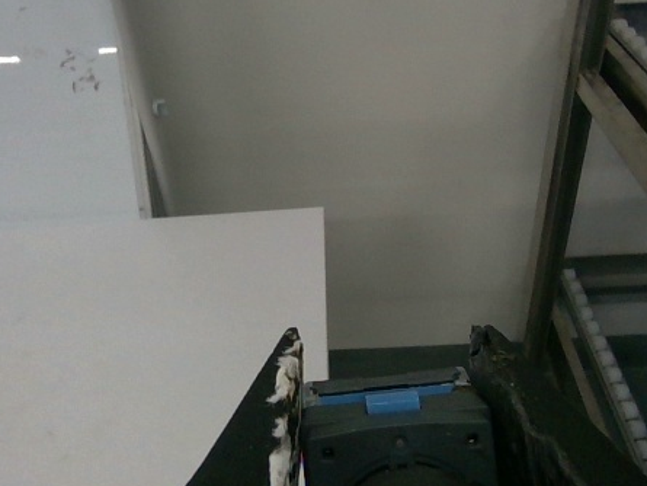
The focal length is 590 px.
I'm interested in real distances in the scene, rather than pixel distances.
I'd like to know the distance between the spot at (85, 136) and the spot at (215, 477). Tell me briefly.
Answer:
828 mm
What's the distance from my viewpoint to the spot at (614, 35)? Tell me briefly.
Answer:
953 mm from the camera.
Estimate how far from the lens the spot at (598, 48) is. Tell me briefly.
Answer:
Roughly 839 mm.
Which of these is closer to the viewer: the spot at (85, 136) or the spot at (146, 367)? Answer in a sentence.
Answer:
The nearer one is the spot at (146, 367).
